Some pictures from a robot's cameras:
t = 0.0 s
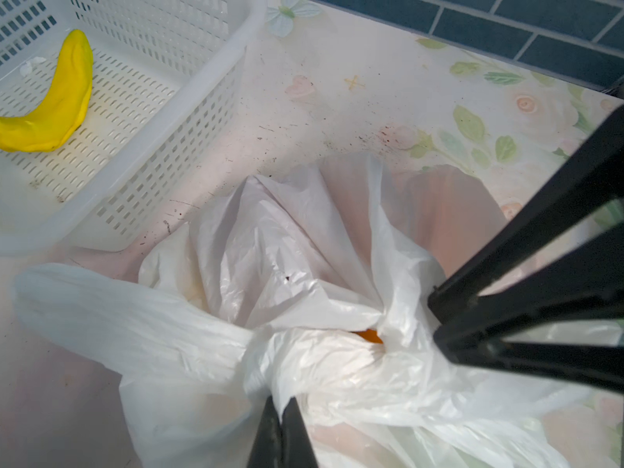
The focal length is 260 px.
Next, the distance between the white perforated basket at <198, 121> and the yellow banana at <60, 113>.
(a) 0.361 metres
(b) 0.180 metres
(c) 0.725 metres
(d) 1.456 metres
(b) 0.180 metres
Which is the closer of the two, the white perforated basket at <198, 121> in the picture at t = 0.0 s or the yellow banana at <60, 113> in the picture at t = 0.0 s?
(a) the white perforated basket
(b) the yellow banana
(a) the white perforated basket
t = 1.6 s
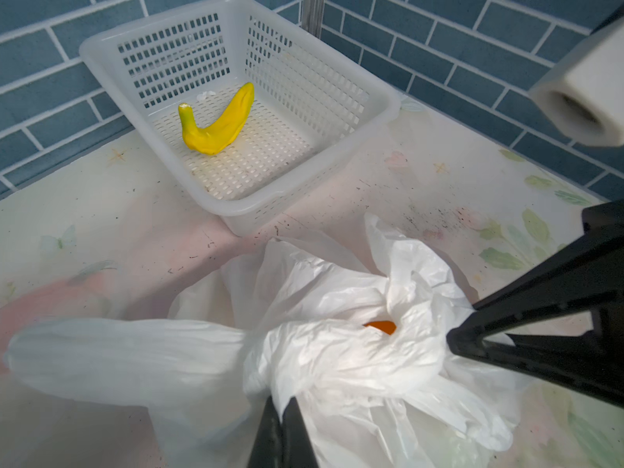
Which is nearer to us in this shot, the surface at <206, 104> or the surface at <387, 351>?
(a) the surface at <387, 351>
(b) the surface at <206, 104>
(a) the surface at <387, 351>
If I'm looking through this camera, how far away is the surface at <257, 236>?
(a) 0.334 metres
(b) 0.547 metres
(a) 0.334 metres
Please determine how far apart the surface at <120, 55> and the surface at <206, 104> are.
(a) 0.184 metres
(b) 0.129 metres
(b) 0.129 metres
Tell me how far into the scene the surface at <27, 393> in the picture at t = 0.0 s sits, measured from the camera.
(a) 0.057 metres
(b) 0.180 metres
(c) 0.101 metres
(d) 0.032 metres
(b) 0.180 metres
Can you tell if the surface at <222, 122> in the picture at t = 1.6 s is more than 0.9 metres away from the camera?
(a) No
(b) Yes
(a) No
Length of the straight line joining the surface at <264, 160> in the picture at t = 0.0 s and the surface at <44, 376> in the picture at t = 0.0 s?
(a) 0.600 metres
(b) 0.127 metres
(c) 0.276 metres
(c) 0.276 metres
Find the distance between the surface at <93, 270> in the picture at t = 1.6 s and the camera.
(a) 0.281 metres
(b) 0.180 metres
(a) 0.281 metres
